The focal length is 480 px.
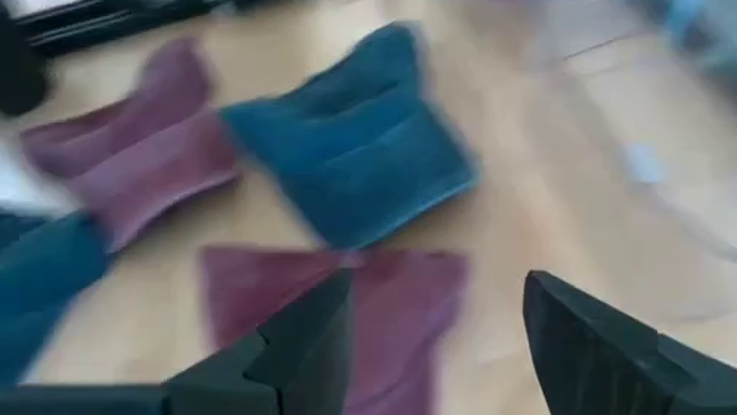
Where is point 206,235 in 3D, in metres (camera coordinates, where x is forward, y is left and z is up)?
(0.408, 0.134, -0.024)

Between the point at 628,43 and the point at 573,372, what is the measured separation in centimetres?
45.6

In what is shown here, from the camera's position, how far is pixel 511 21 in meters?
0.488

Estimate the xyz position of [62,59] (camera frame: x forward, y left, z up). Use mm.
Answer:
(596, 363, 175)

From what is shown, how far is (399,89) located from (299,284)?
170 millimetres

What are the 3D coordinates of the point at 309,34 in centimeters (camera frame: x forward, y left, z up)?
(53.7, 6.3, 18.9)

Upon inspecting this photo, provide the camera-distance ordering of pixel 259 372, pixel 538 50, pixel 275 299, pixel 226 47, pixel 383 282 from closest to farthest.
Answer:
1. pixel 259 372
2. pixel 383 282
3. pixel 275 299
4. pixel 538 50
5. pixel 226 47

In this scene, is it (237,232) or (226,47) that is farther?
(226,47)

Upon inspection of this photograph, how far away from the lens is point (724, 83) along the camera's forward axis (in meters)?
0.392

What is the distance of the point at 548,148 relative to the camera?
0.392 m

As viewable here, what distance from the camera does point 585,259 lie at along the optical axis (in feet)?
1.093

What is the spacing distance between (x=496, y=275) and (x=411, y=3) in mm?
339

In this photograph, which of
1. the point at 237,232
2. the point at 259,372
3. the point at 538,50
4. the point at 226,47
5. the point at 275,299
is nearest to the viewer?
the point at 259,372

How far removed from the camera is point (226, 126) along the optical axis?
0.420 meters

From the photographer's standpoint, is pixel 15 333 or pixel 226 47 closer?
pixel 15 333

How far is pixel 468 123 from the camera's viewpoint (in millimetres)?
423

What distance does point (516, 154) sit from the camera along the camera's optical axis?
0.395m

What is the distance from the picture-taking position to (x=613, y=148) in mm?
380

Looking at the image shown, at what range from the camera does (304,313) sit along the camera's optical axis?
0.082 metres

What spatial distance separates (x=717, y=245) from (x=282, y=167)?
0.328 m

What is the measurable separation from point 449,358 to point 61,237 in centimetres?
30.1

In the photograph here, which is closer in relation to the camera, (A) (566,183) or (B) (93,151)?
(A) (566,183)

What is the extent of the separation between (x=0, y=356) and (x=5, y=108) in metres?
0.303
